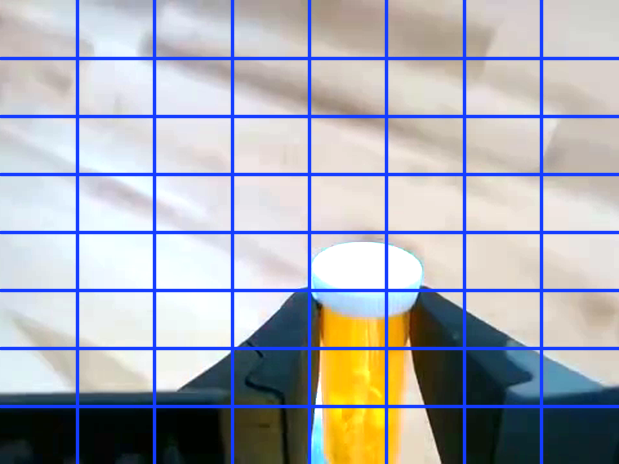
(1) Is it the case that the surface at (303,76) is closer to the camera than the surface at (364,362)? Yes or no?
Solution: no
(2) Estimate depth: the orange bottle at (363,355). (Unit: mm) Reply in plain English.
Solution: 94 mm or so.
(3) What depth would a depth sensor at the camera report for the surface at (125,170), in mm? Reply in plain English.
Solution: It's about 279 mm away.
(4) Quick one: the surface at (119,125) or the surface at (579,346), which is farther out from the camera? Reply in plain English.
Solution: the surface at (119,125)
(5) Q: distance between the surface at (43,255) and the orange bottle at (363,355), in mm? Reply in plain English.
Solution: Looks like 262 mm.
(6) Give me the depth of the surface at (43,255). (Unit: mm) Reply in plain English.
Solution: The depth is 278 mm.
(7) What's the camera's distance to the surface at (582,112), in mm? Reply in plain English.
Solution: 214 mm or so.
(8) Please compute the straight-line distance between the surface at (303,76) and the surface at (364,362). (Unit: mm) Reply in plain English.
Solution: I get 212 mm.
